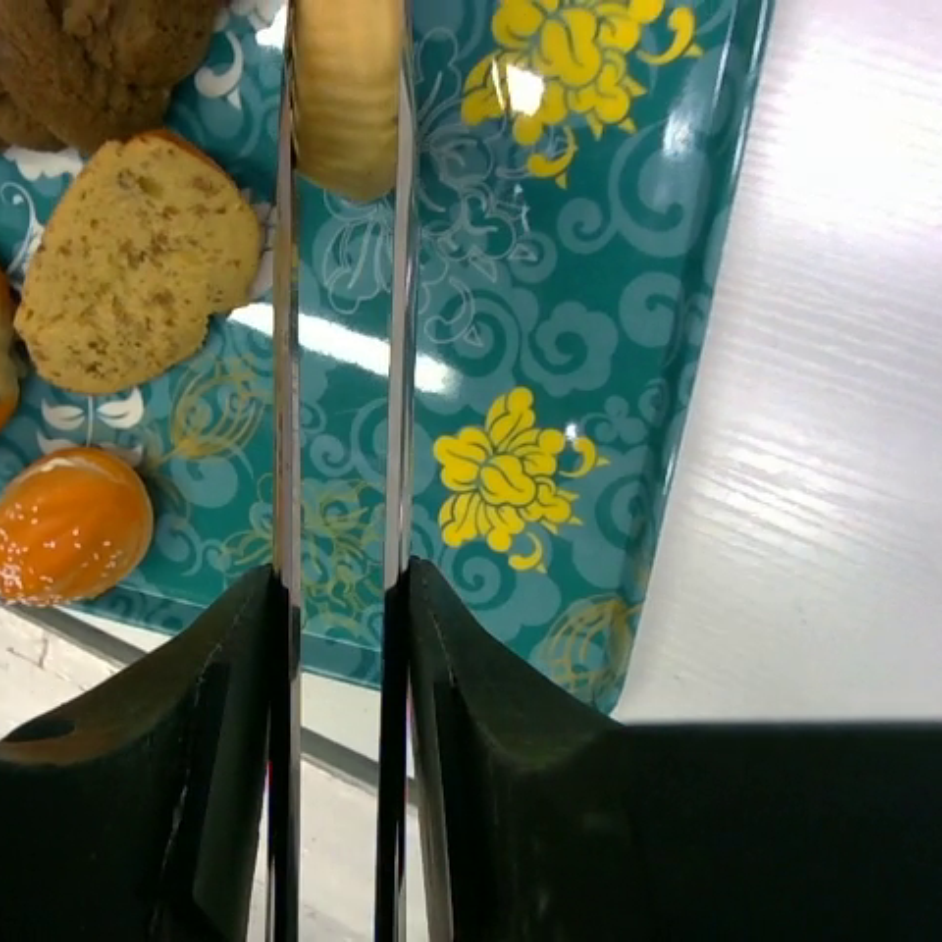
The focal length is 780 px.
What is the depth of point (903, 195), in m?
0.199
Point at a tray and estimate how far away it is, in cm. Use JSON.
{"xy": [574, 210], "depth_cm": 22.4}
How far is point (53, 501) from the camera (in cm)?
27.7
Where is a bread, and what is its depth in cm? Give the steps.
Location: (152, 246)
Opposite edges: (60, 202), (201, 342)
Apparent size = √((201 − 60)² + (342 − 202)²) = 199 px
True size ≈ 6.2 cm
Distance from the camera = focal length × true size ÷ apparent size = 780 × 6.2 ÷ 199 = 24.3 cm
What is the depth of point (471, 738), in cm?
6.8
